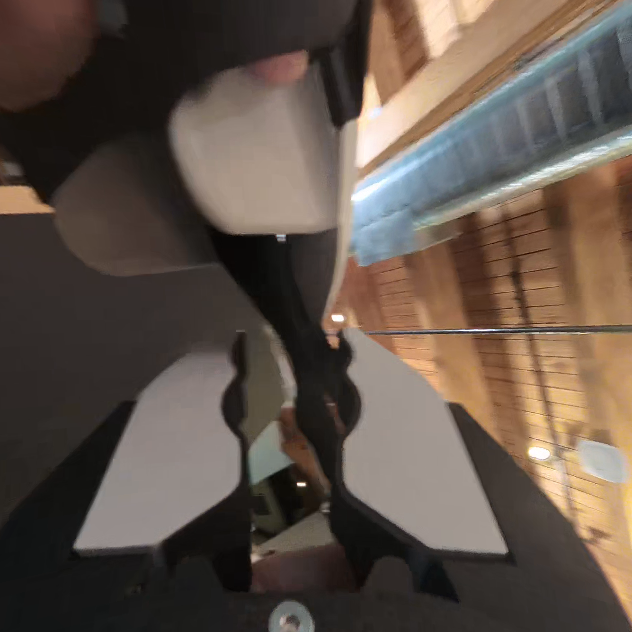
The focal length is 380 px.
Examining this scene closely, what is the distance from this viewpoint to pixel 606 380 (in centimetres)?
222.4

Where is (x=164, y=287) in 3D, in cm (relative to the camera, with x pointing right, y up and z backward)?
(-16.2, 2.7, -40.0)

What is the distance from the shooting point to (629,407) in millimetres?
2301

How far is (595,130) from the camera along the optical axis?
1.487 meters

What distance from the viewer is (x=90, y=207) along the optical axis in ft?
0.284

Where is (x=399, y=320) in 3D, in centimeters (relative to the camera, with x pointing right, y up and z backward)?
(92.3, -8.3, -437.4)

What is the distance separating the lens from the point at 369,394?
0.095 meters

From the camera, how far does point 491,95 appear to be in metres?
1.820

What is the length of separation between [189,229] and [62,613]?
0.081 m

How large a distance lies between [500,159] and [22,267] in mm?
1951

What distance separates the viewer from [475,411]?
347.9cm

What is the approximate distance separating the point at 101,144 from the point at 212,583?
0.089 metres

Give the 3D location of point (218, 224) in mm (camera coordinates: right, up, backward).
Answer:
(-19, 17, -74)

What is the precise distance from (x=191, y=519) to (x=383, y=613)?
1.33 inches

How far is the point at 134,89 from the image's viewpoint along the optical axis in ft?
0.250

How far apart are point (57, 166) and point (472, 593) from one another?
112mm

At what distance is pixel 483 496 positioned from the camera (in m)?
0.069
